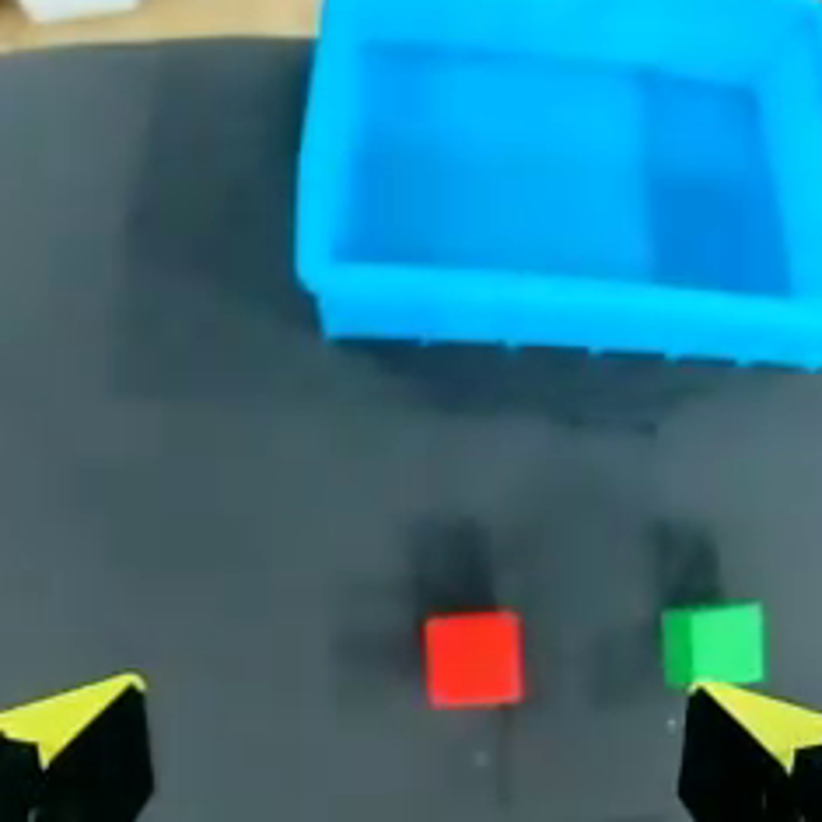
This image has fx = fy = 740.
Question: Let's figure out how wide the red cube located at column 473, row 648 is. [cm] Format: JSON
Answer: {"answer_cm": 3.1}

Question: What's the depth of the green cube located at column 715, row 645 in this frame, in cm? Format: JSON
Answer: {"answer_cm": 24.7}

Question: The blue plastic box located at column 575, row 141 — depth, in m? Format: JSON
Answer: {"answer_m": 0.316}

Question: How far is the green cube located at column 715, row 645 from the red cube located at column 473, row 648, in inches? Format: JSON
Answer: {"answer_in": 3.6}

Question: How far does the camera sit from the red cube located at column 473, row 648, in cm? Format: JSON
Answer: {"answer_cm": 24.2}

